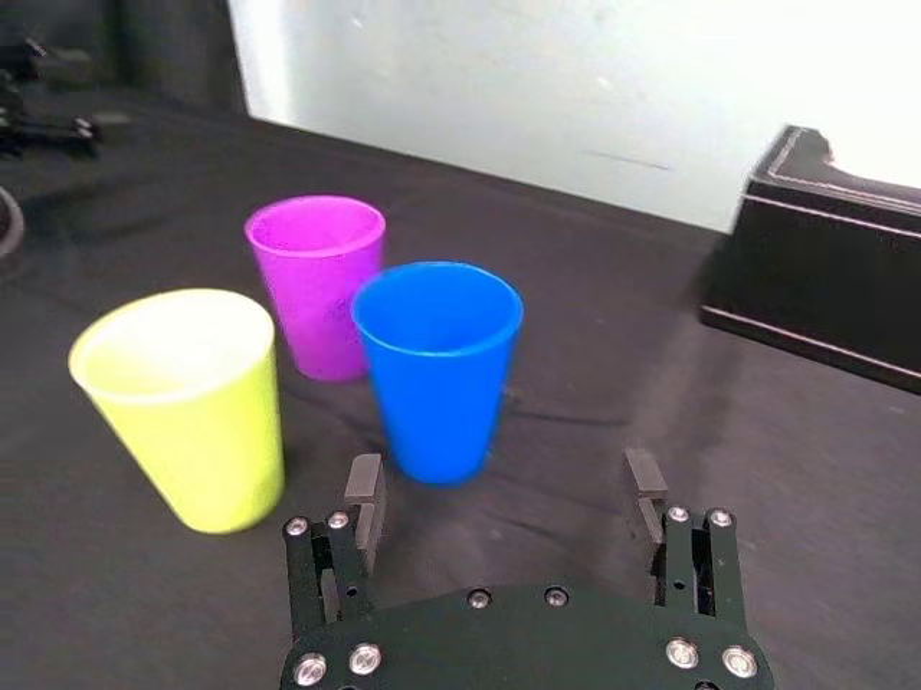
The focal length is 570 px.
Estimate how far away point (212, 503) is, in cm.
21.0
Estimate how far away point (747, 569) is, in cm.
22.0
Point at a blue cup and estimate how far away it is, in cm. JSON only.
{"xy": [435, 361], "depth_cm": 19.3}
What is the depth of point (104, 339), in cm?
19.5
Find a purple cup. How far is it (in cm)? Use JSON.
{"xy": [318, 281], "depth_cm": 25.3}
